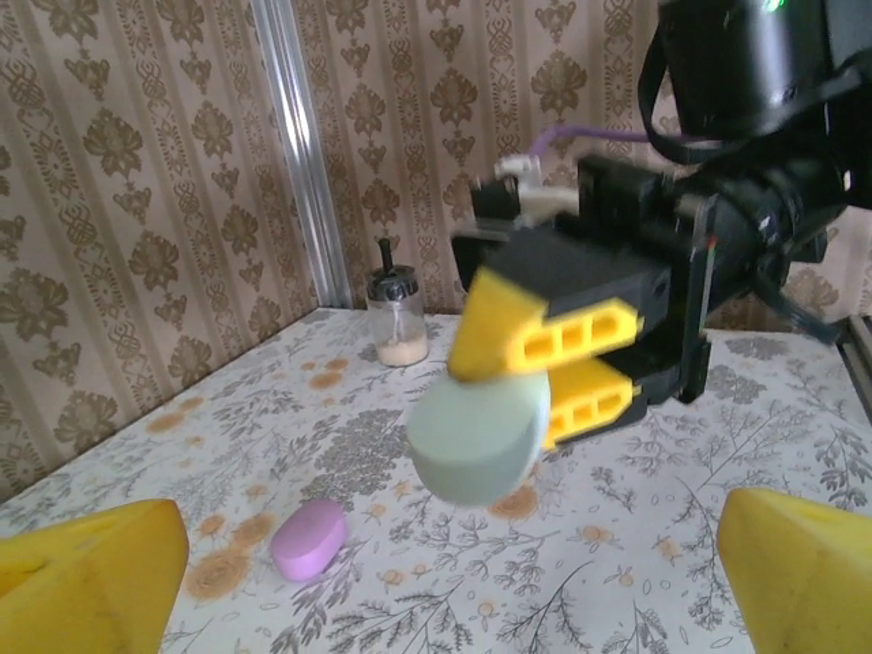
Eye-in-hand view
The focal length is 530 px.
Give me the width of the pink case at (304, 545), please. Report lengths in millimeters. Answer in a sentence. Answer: The pink case at (304, 545) has a width of 57 mm.
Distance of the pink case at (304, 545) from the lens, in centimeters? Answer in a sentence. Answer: The camera is separated from the pink case at (304, 545) by 35.8 cm.
